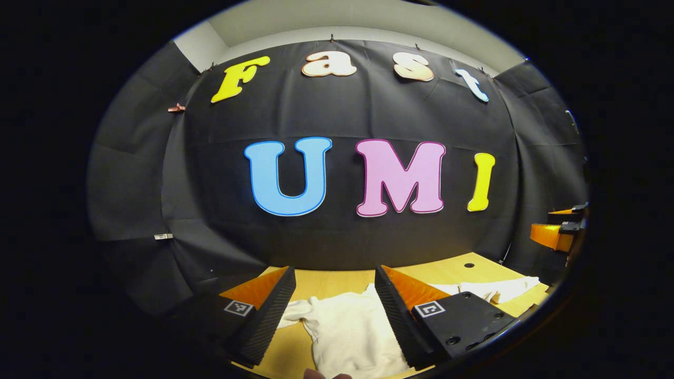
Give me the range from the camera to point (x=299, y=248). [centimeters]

67.4 cm

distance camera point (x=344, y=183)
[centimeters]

60.2 cm

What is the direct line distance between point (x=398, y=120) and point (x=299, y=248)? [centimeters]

71.9 cm

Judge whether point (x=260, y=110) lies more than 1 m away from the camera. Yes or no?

no

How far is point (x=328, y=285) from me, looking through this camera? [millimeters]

583 mm

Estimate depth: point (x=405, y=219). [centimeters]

63.1 cm

